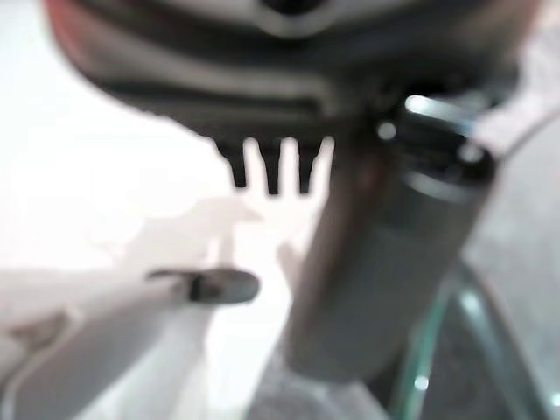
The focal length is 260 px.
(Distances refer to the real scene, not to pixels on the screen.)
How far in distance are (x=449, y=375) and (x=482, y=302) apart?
37 mm

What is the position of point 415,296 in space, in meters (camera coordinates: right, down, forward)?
(0.029, 0.018, 0.062)

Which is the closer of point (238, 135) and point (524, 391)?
point (238, 135)

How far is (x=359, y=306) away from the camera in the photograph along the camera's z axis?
67 mm

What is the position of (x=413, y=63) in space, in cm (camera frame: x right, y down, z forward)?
(2.0, -2.6, 4.3)

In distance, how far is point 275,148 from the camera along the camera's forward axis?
0.535ft

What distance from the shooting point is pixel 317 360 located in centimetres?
8.8

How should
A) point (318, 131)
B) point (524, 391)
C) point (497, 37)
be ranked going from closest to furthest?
point (497, 37) → point (318, 131) → point (524, 391)

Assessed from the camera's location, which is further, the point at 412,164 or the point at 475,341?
the point at 475,341

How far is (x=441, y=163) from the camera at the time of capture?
0.159ft

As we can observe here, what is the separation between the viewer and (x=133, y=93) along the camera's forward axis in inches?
1.92

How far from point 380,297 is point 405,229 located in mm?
21

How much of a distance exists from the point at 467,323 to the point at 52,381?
20.6 cm

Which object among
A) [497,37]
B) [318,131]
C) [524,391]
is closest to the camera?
[497,37]

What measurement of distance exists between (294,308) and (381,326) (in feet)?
0.095

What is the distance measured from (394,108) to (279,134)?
0.027 meters

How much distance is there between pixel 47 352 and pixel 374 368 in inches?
6.56

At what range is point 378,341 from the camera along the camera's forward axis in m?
0.075

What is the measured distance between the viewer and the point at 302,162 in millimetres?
163

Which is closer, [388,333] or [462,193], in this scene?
[462,193]

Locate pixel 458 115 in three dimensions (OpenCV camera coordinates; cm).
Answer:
(3.1, -1.9, 4.9)

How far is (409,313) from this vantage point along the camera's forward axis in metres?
0.067

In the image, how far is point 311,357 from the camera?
0.088 m
